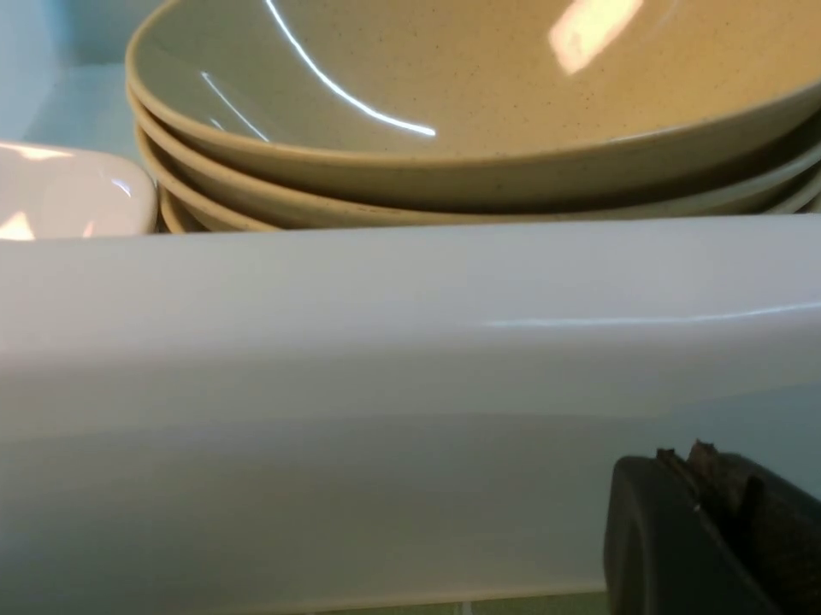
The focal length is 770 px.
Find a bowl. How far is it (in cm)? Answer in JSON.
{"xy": [340, 96], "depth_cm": 31.8}
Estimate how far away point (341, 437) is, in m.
0.14
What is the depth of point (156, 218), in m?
0.25
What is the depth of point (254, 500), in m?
0.15
